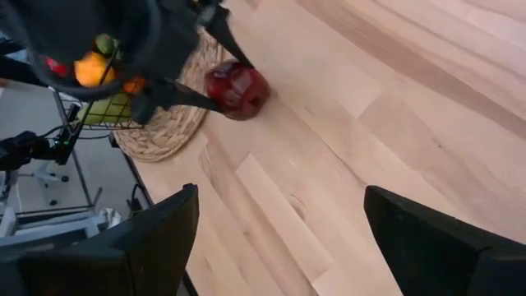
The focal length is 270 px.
Question: As a shutter curtain closes across the frame starting from the right, which is hidden last, the dark red apple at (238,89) or the fruit at (90,67)?
Answer: the fruit

Question: In the camera image, which way should you move to go from the dark red apple toward the fruit at (90,67), right or left?
Answer: left

